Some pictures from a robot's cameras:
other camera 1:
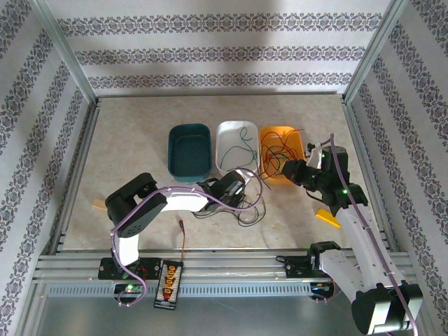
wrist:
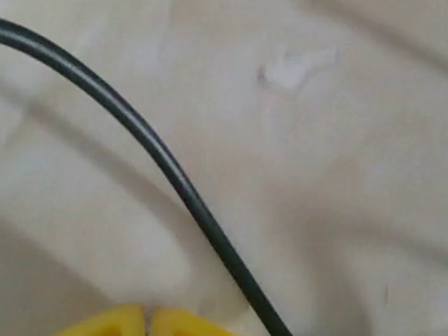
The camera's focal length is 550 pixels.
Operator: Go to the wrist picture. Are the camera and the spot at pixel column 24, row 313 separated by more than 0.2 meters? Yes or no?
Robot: no
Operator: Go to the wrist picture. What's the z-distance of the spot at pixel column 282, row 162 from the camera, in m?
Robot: 0.106 meters
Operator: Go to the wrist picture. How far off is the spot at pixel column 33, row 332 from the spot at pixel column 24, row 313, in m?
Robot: 0.004 meters
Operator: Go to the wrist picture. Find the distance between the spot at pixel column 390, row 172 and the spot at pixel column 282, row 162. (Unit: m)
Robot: 0.021 meters
